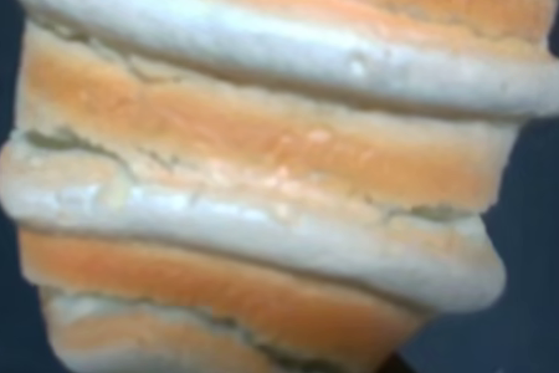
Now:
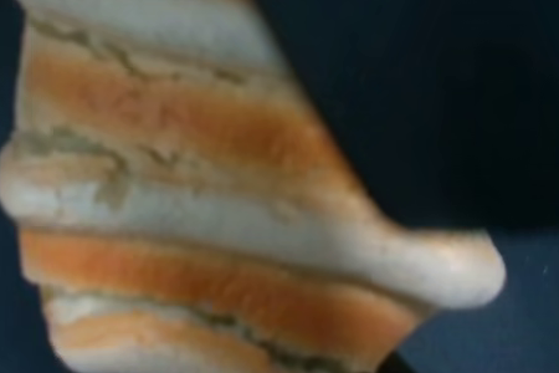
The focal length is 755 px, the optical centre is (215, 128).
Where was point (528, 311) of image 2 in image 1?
[517, 190]
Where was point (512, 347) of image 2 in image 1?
[500, 230]
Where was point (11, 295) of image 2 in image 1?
out of view
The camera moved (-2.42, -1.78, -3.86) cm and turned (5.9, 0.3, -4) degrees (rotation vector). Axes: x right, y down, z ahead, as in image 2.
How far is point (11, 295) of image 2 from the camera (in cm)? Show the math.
Match in image 1: out of view, so can't triangulate
Estimated depth ≈ 35.7 cm
